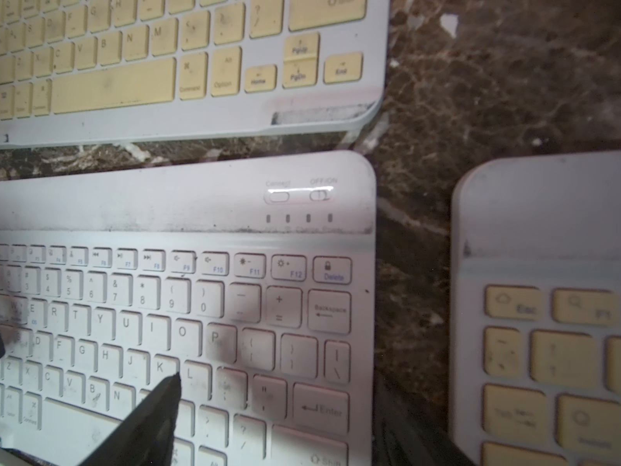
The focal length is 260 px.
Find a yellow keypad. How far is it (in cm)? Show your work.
Position in the image: (516, 413)
Opposite edges: (512, 440), (519, 388)
Size in pixels = √((519 - 512)² + (440 - 388)²) = 52 px
Actual size ≈ 1.5 cm
Distance from the camera = focal length · actual size / size in pixels = 260 · 1.5 / 52 = 7.5 cm
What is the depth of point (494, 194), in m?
0.079
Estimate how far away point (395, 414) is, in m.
0.077
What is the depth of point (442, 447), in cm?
6.3
